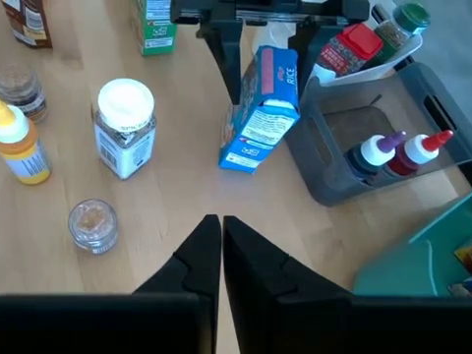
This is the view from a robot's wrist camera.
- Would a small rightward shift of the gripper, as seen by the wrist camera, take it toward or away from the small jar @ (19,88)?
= away from
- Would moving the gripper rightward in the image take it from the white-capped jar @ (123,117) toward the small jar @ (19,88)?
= no
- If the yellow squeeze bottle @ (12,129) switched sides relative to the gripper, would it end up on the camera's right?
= yes
